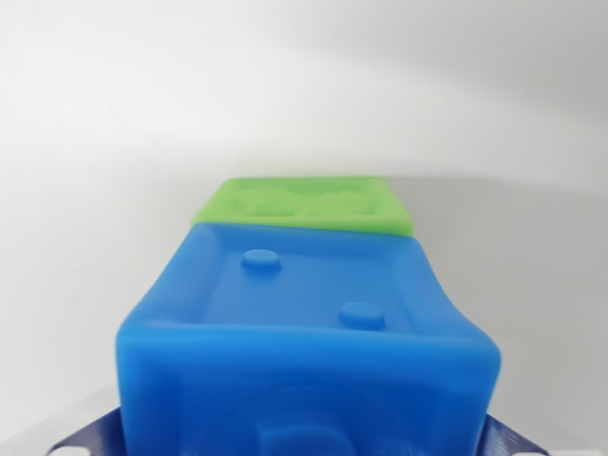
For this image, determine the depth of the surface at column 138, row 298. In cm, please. Around 17.5 cm.
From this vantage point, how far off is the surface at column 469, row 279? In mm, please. Around 172 mm.
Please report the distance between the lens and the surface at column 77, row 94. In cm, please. Around 15.5 cm.
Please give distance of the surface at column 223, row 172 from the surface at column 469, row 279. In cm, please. Around 9.4 cm.
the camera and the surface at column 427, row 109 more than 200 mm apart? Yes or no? No.
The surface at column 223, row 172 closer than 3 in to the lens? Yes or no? No.
